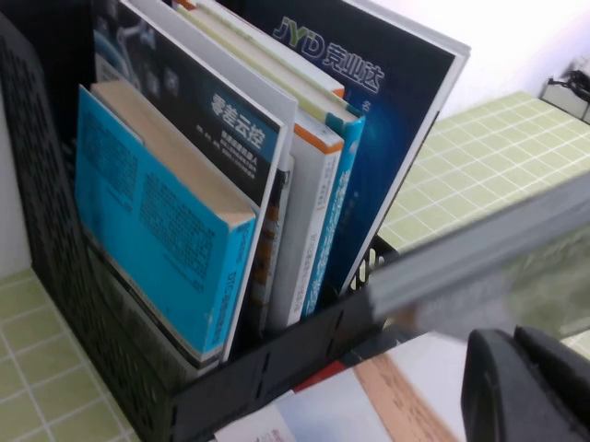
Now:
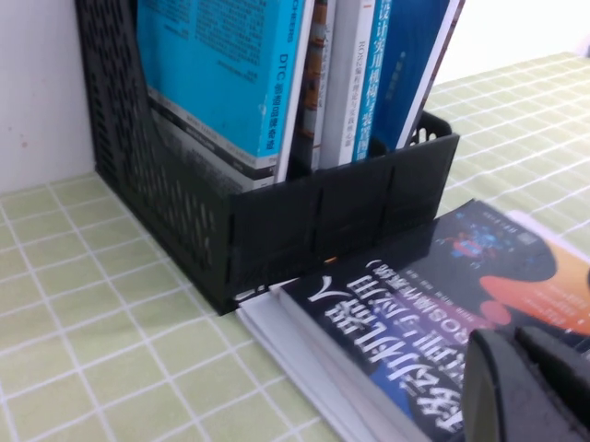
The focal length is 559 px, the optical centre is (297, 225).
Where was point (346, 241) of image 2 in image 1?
[292, 378]
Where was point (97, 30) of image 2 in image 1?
[30, 161]
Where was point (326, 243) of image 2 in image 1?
[273, 388]
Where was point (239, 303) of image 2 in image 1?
out of view
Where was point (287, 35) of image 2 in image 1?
[235, 259]
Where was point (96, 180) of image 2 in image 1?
[33, 281]
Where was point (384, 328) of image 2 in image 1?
out of view
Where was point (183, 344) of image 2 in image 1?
out of view
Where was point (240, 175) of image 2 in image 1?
[184, 360]
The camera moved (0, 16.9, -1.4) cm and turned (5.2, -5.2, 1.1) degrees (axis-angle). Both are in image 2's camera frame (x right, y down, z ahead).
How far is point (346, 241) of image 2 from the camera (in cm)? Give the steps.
Same point in image 1: (292, 378)
Lens distortion: small
Corrected for the turn = (292, 378) rotated by (-5.2, 5.2, -1.1) degrees = (347, 434)
Shift in y = 434 − 241 = 193 px
Pixels from centre = 434 − 225 = 209 px
Depth = (focal length × move down − pixels from centre × move ahead) / shift = (559 × 16.9 − 209 × (-1.4)) / 193 = (9447.1 − (-292.6)) / 193 = 9739.7 / 193 = 50.5 cm
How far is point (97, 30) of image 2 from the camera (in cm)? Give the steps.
Same point in image 1: (30, 161)
Lens distortion: small
Corrected for the turn = (30, 161) rotated by (-5.2, 5.2, -1.1) degrees = (91, 218)
Shift in y = 218 − 30 = 188 px
Pixels from centre = 218 − 225 = -7 px
Depth = (focal length × move down − pixels from centre × move ahead) / shift = (559 × 16.9 − (-7) × (-1.4)) / 188 = (9447.1 − 9.8) / 188 = 9437.3 / 188 = 50.2 cm
